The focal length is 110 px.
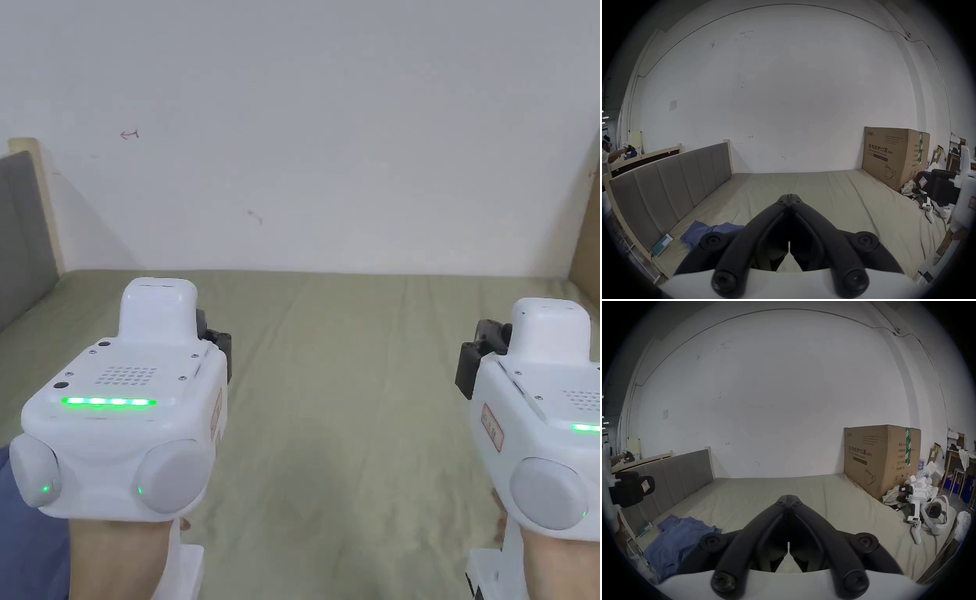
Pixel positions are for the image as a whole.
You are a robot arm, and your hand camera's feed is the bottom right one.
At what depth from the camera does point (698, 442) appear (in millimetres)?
1065

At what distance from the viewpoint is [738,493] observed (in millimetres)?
778

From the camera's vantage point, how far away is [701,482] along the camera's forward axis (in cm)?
85.8

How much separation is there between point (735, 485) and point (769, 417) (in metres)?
0.730

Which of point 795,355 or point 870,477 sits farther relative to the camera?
point 795,355

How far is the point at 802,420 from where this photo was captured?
3.432ft

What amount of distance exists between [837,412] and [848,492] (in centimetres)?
78.1

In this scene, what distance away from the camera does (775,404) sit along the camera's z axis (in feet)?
3.351

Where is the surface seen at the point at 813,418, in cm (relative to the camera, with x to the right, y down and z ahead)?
(24.4, -32.2, 104.2)

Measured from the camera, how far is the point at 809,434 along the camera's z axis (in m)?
1.067

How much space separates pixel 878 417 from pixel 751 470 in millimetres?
1616

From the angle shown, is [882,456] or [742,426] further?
[742,426]

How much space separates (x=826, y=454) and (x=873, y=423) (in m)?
0.711

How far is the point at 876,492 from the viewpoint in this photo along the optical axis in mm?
569

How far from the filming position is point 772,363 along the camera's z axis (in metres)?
0.947

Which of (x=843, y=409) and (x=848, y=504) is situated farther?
(x=843, y=409)

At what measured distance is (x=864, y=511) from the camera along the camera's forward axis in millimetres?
468

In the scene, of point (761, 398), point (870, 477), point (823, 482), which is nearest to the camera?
point (870, 477)

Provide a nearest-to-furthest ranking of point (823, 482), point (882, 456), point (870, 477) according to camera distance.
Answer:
point (882, 456), point (870, 477), point (823, 482)

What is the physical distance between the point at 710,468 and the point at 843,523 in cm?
131.9

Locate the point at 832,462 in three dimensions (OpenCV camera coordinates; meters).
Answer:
(0.460, 0.128, 1.110)

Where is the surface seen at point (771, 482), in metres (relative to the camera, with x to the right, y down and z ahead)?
(-0.168, 0.295, 1.003)

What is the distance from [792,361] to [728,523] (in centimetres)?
149.0
